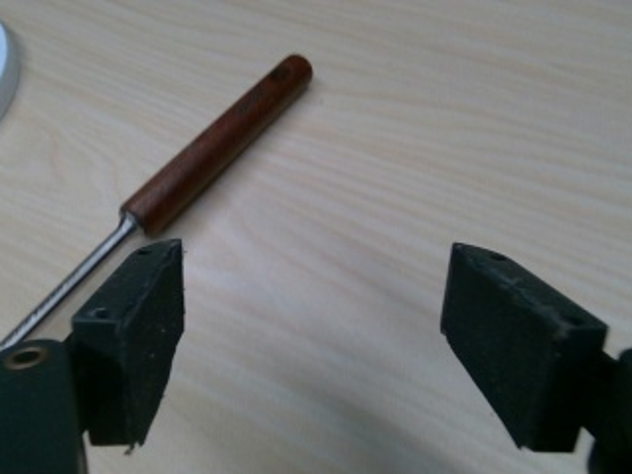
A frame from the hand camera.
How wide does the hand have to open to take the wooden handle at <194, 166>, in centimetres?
1.8 centimetres

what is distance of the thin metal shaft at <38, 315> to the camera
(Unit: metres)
It's 0.163 metres away.

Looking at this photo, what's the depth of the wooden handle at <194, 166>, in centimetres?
Around 18.5 centimetres.

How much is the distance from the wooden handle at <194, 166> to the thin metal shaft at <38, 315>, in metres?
They're about 0.085 metres apart.

